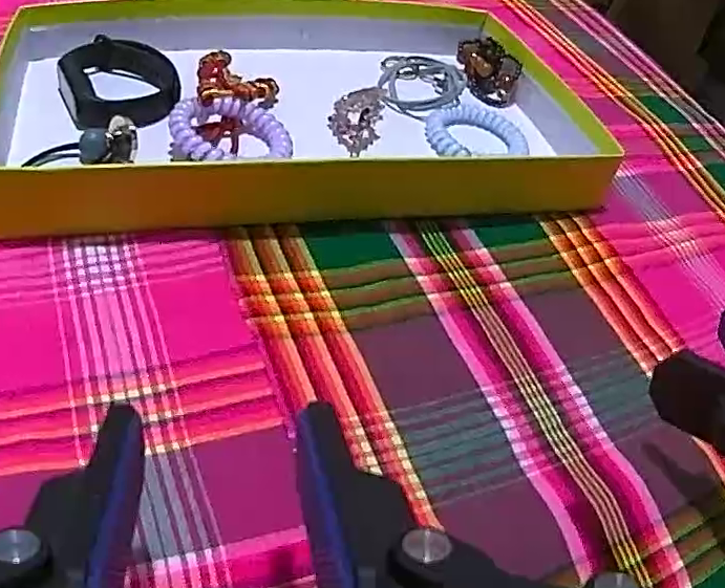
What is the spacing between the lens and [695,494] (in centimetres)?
20.4

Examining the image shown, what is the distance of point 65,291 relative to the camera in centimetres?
20.4

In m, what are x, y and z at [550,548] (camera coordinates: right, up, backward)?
(0.060, -0.076, -0.181)

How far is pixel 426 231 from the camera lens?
269 mm

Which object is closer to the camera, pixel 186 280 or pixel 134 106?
pixel 186 280

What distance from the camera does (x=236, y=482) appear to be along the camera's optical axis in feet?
0.575

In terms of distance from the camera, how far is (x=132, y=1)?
298 mm

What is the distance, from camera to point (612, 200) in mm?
314

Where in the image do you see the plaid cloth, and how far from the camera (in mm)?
(184, 332), 206 mm

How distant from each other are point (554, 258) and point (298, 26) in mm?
190

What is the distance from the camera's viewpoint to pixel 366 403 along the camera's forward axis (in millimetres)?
204

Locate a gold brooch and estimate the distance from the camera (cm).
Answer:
(358, 121), 30.2 cm

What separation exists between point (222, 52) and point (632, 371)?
0.792 ft

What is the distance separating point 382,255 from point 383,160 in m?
0.038

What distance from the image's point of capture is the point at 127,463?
10.2 centimetres

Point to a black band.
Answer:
(116, 74)

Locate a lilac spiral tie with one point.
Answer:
(226, 137)

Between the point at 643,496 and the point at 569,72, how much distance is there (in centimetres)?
30.8

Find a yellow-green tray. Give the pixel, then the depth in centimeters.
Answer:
[298, 193], 23.5 centimeters

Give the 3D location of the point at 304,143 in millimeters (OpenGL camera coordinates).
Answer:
(-25, 68, -285)

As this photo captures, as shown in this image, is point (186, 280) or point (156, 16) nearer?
point (186, 280)

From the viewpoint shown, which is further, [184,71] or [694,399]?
[184,71]

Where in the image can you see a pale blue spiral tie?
(476,131)
